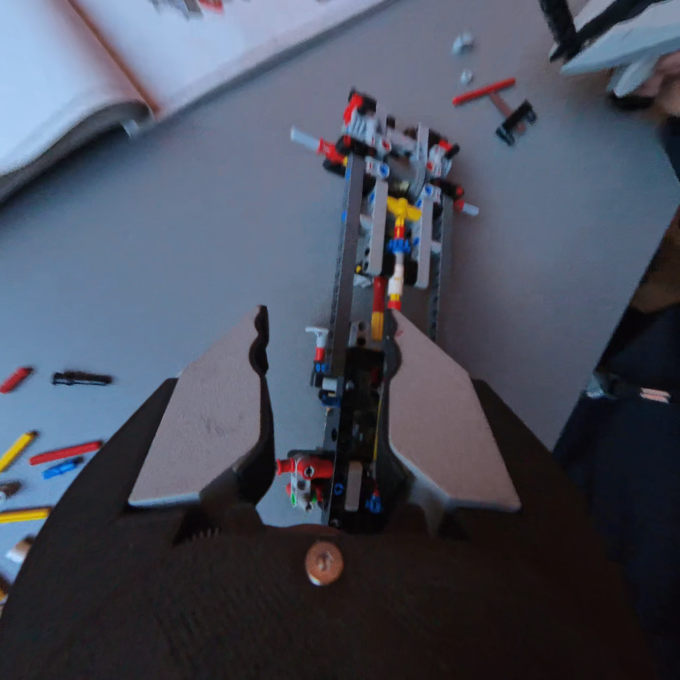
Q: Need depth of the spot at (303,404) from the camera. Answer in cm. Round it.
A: 21 cm
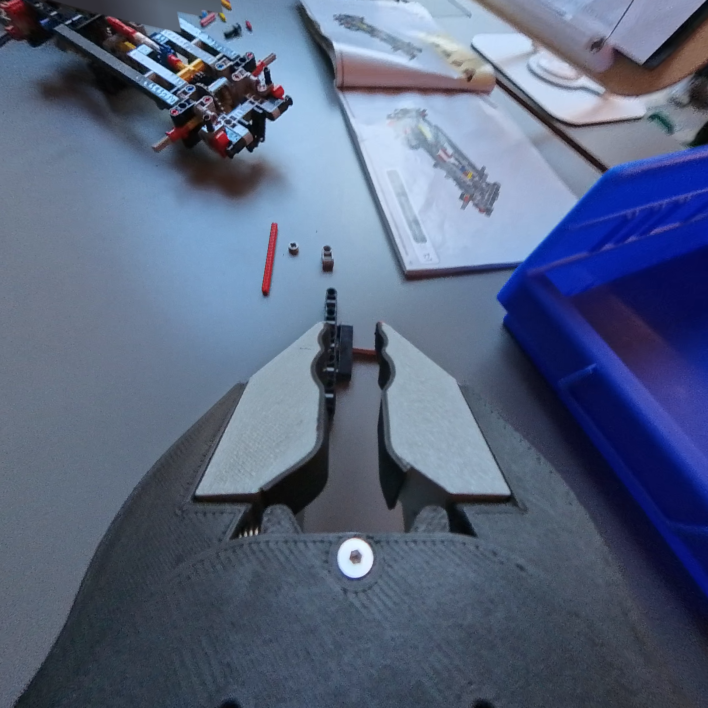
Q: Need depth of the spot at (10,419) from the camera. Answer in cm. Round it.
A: 15 cm
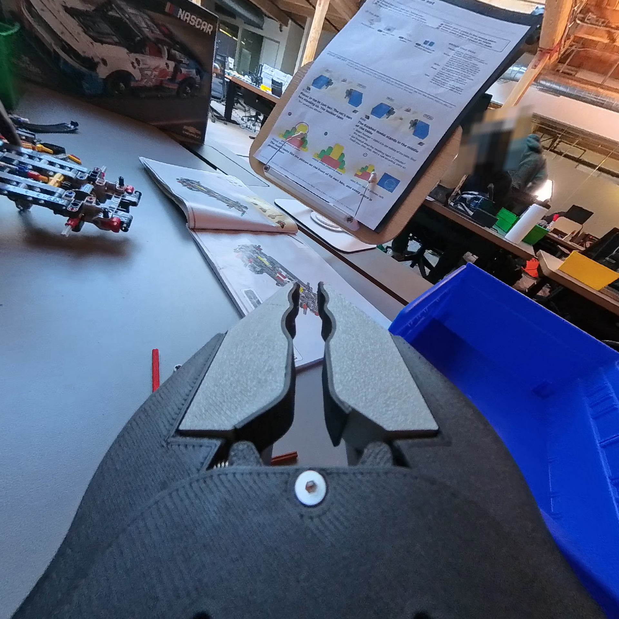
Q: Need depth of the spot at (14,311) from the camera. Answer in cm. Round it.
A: 19 cm
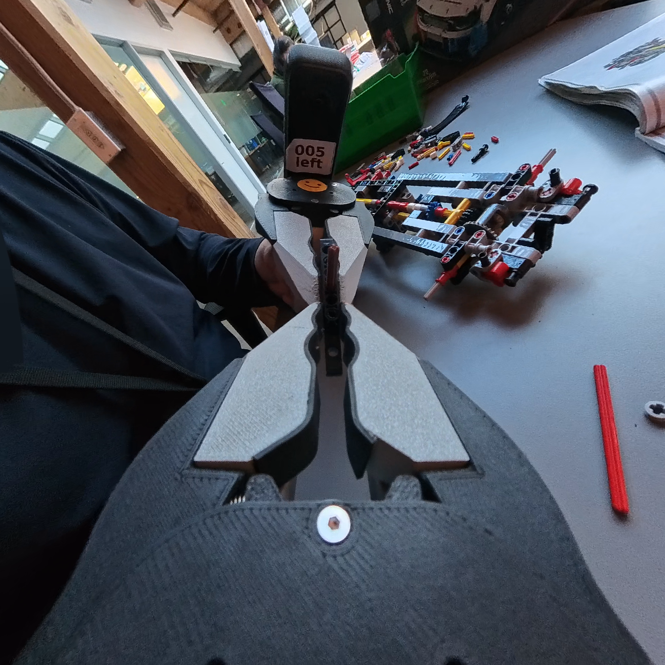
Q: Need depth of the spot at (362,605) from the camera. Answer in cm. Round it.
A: 4 cm
